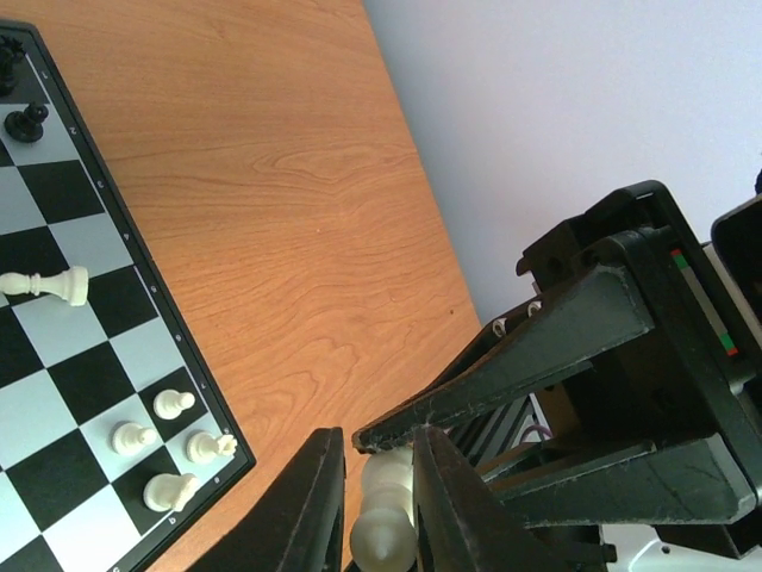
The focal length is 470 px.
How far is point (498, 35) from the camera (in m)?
0.63
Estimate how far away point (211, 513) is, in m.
0.28
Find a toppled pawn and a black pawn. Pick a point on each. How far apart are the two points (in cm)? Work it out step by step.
Toppled pawn: pixel (203, 449), depth ≈ 25.5 cm
Black pawn: pixel (22, 124), depth ≈ 22.7 cm
Gap in the image plane ≈ 18.7 cm
Depth gap = 25.5 - 22.7 = 2.8 cm
Distance = √(gap in the image plane² + depth gap²) = √(18.7² + 2.8²) = 18.9 cm
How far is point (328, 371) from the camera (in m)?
0.39
